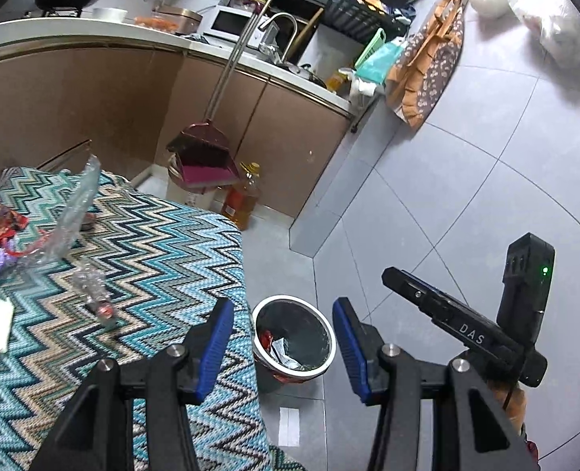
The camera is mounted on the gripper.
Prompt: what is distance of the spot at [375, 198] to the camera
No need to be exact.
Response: About 969 millimeters

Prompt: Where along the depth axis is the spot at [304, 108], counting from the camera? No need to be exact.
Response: About 1088 millimeters

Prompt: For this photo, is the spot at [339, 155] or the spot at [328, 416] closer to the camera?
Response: The spot at [328, 416]

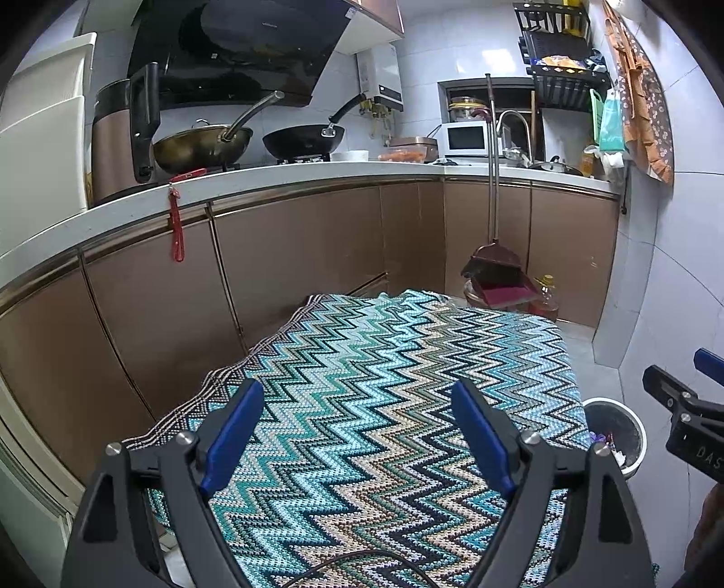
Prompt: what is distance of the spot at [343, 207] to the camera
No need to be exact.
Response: About 739 millimeters

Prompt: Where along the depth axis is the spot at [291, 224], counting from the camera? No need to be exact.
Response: About 612 millimeters

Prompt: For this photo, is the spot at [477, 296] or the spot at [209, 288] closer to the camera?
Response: The spot at [209, 288]

